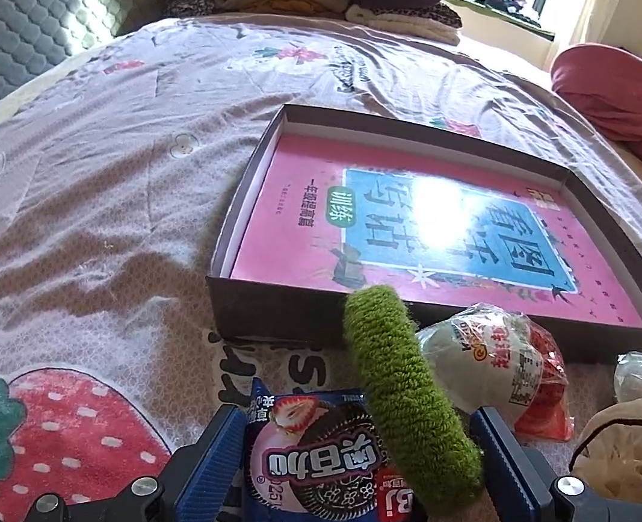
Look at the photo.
<question>What is the distance between the camera and the dark shallow box @ <272, 321>?
A) 160 mm
B) 244 mm</question>
<answer>A)</answer>
<question>What's the difference between how far the spot at <325, 142> is and how far the blue cookie packet @ <320, 478> is from the camera?
A) 843 mm
B) 433 mm
C) 222 mm</question>
<answer>C)</answer>
<question>The green scrunchie @ <404, 394> closer than the spot at <166, 288>?
A) No
B) Yes</question>
<answer>B)</answer>
<question>Looking at this photo, what's the depth of the spot at <228, 59>?
A) 753 mm
B) 487 mm</question>
<answer>B)</answer>
<question>How far is the dark shallow box @ <272, 321> from the spot at <609, 79>?
A) 442 mm
B) 951 mm
C) 2045 mm
D) 4397 mm</question>
<answer>B)</answer>
